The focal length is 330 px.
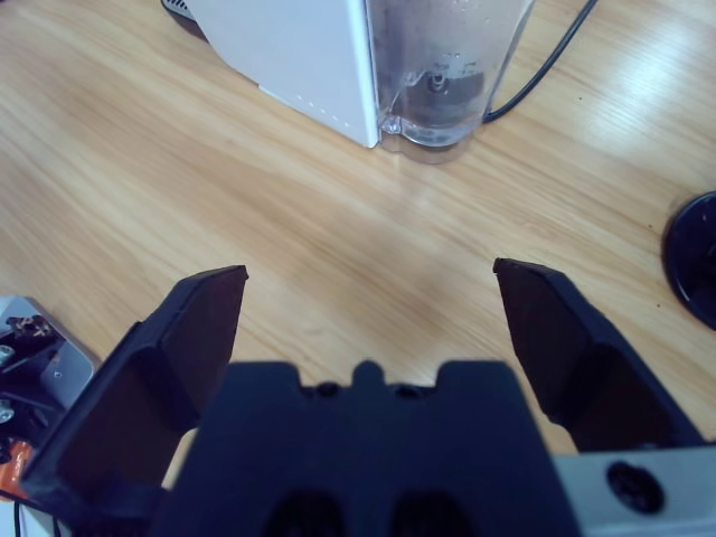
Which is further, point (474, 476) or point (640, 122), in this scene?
point (640, 122)

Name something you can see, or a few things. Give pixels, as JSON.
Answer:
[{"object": "clear water tank", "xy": [448, 67]}]

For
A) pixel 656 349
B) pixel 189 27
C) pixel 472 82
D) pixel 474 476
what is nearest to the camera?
pixel 474 476

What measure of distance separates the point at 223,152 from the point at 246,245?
9.1 centimetres

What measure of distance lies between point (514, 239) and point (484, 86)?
0.361 feet

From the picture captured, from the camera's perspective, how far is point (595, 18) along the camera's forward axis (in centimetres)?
28.5

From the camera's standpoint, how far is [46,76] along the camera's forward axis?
1.089 ft

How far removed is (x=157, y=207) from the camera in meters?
0.29

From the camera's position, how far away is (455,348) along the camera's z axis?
246 millimetres

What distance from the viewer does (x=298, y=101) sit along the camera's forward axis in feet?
0.91

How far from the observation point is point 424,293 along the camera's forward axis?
25.5 centimetres

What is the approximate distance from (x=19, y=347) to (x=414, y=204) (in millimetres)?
325

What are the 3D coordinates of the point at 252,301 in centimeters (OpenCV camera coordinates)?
(-9.2, 1.4, 26.7)

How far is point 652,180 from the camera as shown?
255mm

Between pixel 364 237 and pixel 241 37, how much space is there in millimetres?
174

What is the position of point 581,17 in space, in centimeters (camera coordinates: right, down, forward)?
(18.5, -23.1, 28.0)

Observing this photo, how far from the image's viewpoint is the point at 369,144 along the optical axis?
272 mm

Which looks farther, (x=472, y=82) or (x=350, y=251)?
(x=350, y=251)
